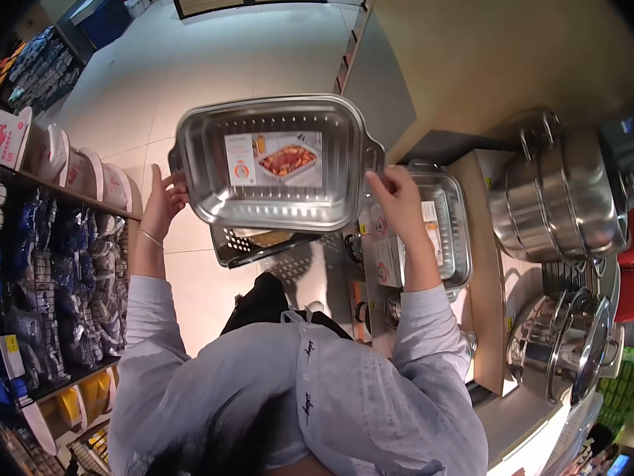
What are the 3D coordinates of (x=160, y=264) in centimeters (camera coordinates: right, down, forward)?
(-25.9, 4.3, 34.5)

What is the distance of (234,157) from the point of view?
42.3cm

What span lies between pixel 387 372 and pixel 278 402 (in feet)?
0.513

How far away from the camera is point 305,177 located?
1.406 ft

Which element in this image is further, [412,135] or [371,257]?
[371,257]

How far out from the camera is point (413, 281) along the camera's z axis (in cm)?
33.7

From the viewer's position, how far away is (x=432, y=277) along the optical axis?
1.073 ft

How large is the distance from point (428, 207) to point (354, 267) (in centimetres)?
80.4

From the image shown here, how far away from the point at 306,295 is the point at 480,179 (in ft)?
3.569

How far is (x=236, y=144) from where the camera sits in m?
0.406

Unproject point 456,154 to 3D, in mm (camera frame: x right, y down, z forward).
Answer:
(370, -225, 551)

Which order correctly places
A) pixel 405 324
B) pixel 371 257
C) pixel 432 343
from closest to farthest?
pixel 432 343 < pixel 405 324 < pixel 371 257

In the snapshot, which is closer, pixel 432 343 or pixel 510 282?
pixel 432 343

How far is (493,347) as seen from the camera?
0.509 m

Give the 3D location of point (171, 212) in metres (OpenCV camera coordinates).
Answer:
(-0.264, -0.047, 0.388)

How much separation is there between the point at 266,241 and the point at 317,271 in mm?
364

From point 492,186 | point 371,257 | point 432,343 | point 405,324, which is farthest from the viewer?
point 371,257

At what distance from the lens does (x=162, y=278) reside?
349 millimetres

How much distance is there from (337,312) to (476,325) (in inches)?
34.26

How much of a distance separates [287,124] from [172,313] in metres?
0.376

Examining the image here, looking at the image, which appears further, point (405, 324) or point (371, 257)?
point (371, 257)

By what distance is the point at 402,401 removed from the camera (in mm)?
227

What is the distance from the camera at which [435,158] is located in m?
0.568
